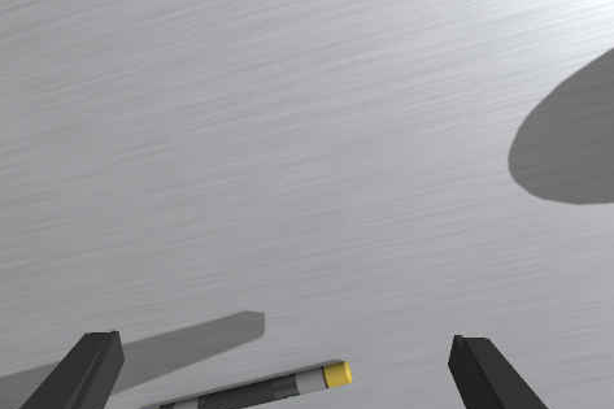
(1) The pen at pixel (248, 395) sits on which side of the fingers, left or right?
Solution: Left
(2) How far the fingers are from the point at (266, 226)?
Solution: 4.5 cm
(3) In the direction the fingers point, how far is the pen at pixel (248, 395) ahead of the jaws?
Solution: 3.4 cm
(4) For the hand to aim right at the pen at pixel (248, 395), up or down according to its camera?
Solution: Down
